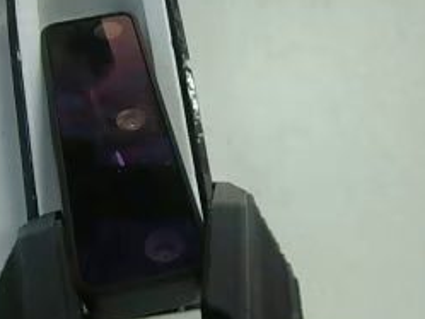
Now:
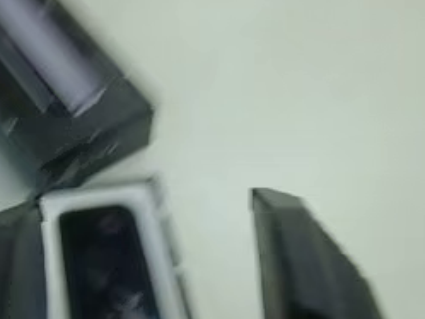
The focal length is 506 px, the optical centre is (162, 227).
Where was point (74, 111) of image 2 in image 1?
out of view
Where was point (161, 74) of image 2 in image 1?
out of view
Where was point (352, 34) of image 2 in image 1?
out of view
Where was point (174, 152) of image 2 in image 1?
out of view
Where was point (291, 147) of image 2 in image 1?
out of view
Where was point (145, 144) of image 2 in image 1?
out of view
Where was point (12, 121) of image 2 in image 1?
out of view
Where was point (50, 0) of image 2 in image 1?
out of view
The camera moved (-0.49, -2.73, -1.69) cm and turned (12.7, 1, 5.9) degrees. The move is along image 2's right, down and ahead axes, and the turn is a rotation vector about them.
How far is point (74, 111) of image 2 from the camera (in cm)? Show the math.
In image 1: out of view, so can't triangulate
Depth by eye ~ 18.4 cm
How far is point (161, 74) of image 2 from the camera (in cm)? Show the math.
In image 1: out of view, so can't triangulate
Depth by eye ~ 23.3 cm
